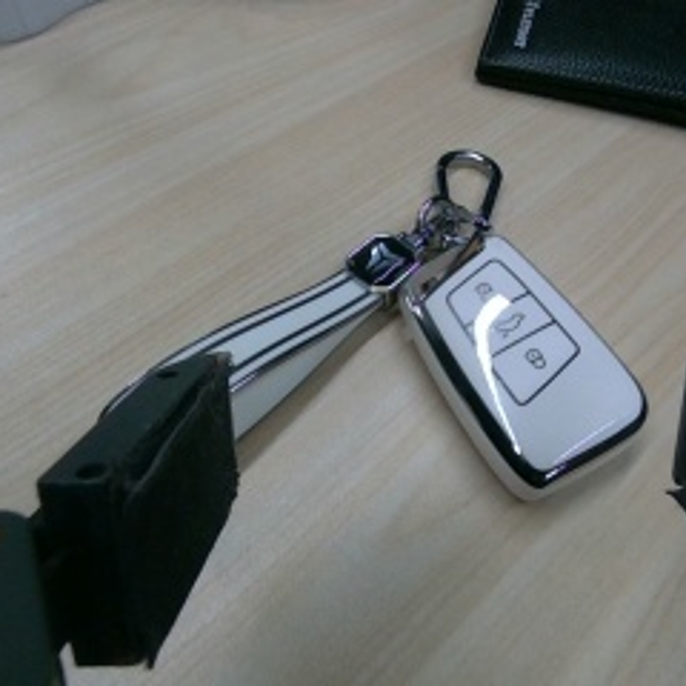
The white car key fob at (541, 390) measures 40 mm across.
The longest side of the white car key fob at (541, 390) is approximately 59 mm.
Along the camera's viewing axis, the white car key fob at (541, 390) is 143 mm out.
